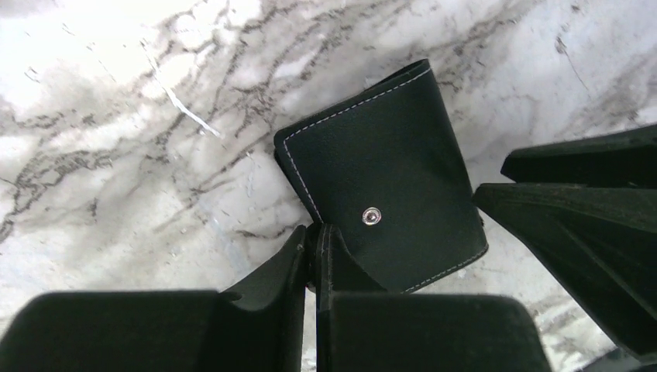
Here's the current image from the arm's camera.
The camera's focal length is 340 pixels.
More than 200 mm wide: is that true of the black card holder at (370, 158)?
nope
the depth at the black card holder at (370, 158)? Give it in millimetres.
Depth: 145 mm.
